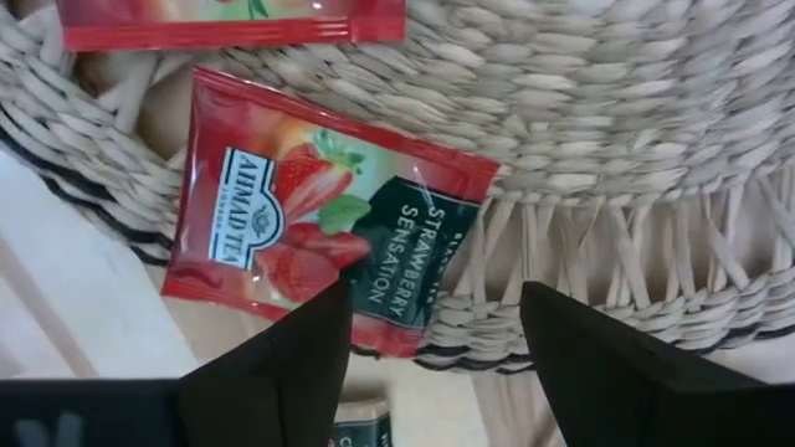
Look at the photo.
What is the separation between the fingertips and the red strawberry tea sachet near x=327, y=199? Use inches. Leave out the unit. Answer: 1.5
